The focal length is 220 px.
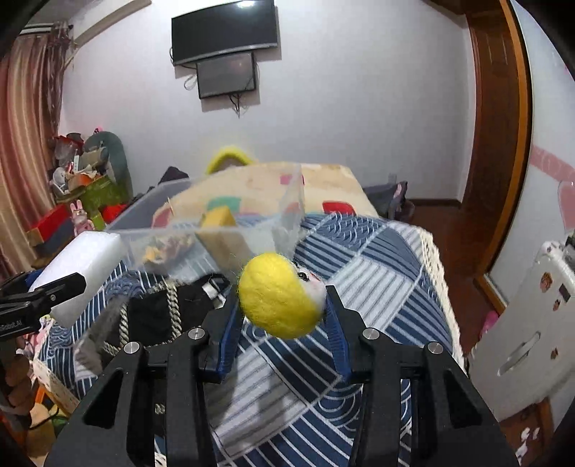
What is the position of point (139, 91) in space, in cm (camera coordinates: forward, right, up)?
(116.1, -108.8, 113.8)

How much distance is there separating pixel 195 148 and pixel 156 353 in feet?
5.554

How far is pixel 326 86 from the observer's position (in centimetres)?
124.9

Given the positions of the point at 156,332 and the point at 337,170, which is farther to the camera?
the point at 337,170

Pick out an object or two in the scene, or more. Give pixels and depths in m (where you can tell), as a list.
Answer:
- box (216, 230): 0.191 m
- yellow felt ball (277, 298): 0.099 m
- white cabinet (532, 323)

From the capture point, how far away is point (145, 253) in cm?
24.1

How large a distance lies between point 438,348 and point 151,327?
0.564 feet

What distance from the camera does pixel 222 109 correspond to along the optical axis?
133.0 cm

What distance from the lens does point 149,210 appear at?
0.327m

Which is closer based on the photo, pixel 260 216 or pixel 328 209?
pixel 260 216

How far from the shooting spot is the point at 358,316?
0.089 meters

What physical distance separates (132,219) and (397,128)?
1.778 meters

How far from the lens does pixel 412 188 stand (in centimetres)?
167.6

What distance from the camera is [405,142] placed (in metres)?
1.450

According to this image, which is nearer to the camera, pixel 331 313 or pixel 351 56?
pixel 331 313

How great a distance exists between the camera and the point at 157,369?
6.1 centimetres

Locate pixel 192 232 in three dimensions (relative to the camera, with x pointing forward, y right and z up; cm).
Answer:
(19.8, -8.4, 0.6)

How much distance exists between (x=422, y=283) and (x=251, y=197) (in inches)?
10.64
